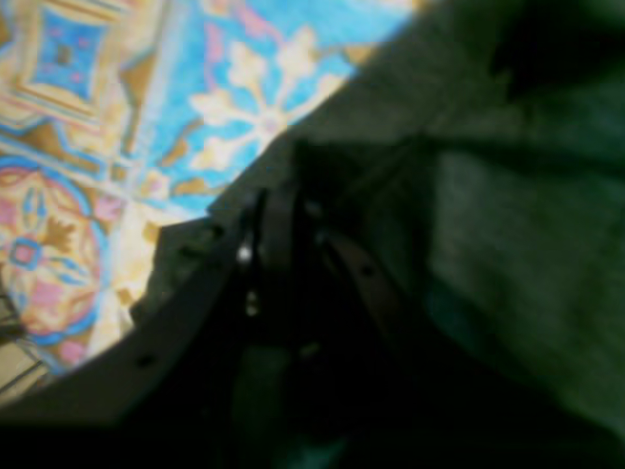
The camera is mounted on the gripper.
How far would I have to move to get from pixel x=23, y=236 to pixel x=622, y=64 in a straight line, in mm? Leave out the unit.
220
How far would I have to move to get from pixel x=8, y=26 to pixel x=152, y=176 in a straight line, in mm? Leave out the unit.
84
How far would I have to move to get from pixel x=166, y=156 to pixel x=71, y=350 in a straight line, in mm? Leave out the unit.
103
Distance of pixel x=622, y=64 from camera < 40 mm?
no
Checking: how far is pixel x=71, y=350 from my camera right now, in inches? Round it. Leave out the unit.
6
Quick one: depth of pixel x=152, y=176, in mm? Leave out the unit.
133
